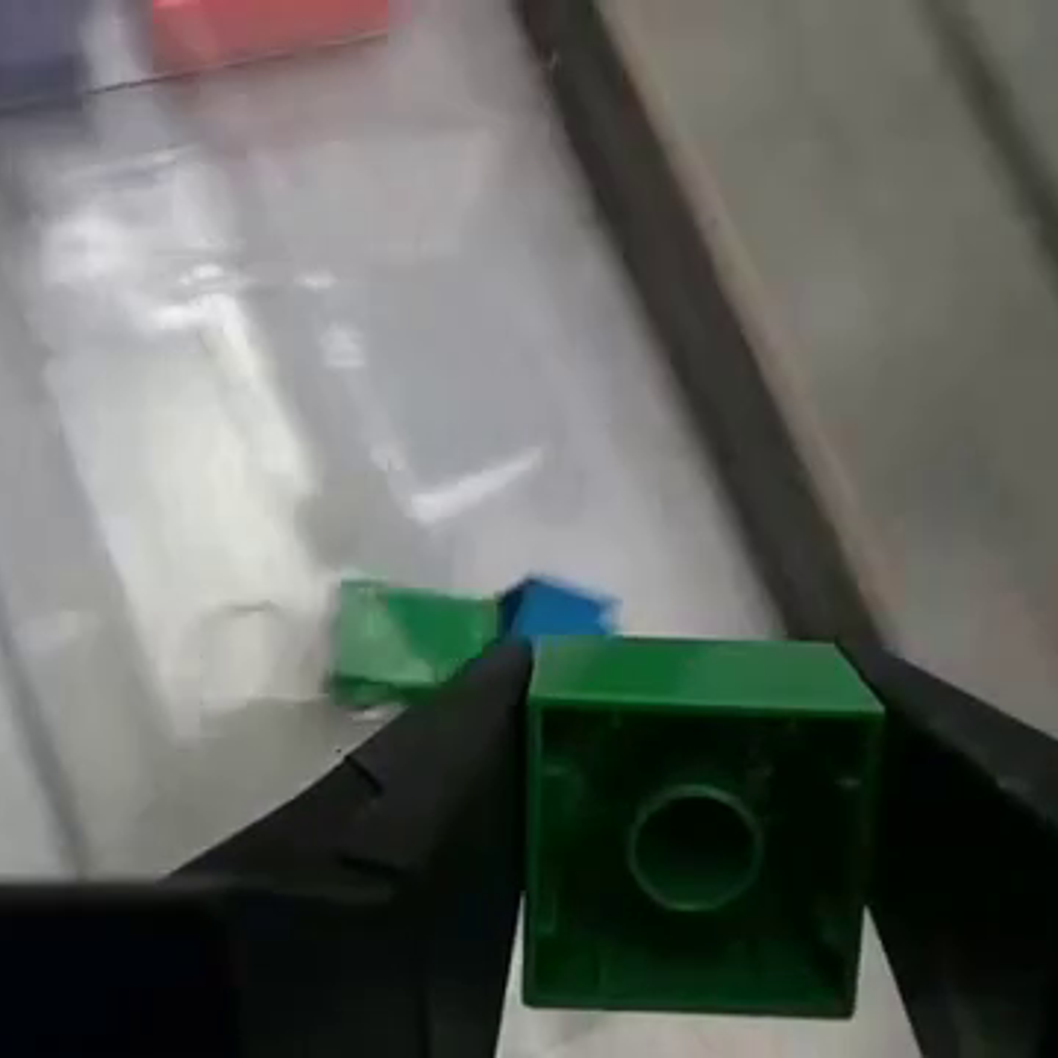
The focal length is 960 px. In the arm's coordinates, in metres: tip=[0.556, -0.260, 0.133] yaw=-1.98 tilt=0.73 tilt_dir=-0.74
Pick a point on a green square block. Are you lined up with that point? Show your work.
Green square block: pixel (700, 824)
Going straight down, the gripper lands at: (668, 695)
Gap right in the image ≈ -0.003 m
Gap up in the image ≈ -0.015 m
Image right, in the arm's axes = (cos(yaw), sin(yaw)) = (cos(-1.98), sin(-1.98)) = (-0.398, -0.917)
Image up, in the arm's axes = (-sin(yaw), cos(yaw)) = (0.917, -0.398)
Move = gap right * image right + gap up * image up = -0.003 * (-0.398, -0.917) + (-0.015) * (0.917, -0.398) = (-0.013, 0.009) m
Goal = tip + move = (0.556, -0.260) + (-0.013, 0.009) = (0.543, -0.251) m
Distance to move = sqrt((-0.013)^2 + 0.009^2) = 0.016 m
Lined up (within 0.02 m)? 0.016 < 0.02, so yes
